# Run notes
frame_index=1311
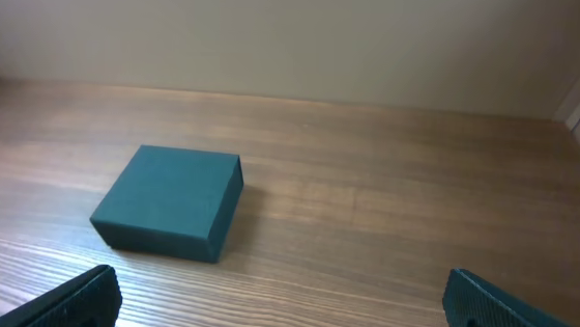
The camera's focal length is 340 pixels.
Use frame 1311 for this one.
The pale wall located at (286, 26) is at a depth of 30 inches.
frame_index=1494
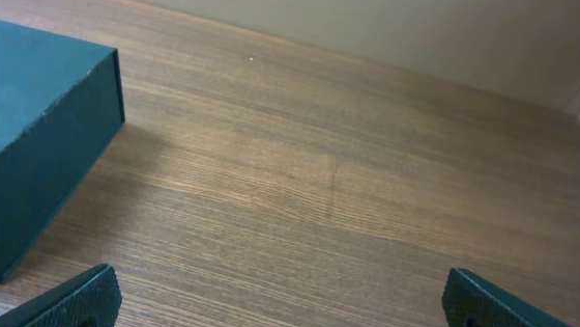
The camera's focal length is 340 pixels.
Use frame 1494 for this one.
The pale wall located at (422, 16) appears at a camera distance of 22 inches.
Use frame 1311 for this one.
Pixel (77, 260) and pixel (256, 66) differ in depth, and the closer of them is pixel (77, 260).
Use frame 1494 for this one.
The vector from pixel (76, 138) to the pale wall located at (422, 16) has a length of 21 inches.
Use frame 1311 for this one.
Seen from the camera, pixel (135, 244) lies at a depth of 22 inches.
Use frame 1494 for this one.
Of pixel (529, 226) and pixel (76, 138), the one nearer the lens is pixel (76, 138).
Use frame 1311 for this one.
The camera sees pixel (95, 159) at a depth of 29 inches.
